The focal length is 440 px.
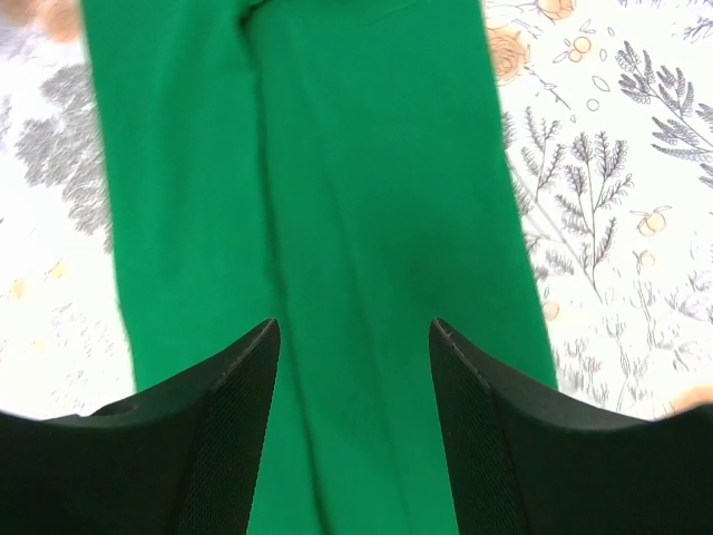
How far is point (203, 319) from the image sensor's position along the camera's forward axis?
27.3 cm

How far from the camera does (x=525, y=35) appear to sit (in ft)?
0.767

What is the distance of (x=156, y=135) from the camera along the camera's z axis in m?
0.272

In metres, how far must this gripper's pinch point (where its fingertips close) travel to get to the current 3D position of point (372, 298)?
0.102

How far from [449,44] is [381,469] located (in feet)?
0.807

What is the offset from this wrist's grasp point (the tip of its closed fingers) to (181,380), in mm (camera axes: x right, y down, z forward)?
(-36, 4, -57)

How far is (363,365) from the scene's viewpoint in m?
0.257

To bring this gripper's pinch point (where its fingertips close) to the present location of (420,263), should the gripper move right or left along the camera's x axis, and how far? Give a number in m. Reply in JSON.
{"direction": "right", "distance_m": 0.037}

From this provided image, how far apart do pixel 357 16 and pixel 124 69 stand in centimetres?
15.1

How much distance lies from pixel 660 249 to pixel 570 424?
209 millimetres

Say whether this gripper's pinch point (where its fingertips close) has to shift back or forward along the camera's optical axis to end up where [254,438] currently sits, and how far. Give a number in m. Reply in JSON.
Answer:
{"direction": "back", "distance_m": 0.034}

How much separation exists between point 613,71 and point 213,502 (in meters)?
0.262

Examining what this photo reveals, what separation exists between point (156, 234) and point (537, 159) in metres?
0.231

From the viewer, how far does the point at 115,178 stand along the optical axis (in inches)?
11.01

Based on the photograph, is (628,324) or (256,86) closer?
(628,324)

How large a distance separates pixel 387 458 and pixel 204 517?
0.194 meters

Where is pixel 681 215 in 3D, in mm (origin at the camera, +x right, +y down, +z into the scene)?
(167, -29, 223)

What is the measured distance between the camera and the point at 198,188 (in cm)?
26.8

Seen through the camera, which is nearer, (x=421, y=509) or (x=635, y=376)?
(x=635, y=376)

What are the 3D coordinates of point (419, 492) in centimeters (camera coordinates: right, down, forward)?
(3.7, 12.8, 25.4)

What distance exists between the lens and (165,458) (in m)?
0.063

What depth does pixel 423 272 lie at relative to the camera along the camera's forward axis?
0.246m

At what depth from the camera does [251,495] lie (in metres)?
0.113

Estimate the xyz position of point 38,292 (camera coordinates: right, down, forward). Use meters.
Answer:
(-0.222, 0.014, 0.301)

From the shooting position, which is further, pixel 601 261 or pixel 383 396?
pixel 383 396
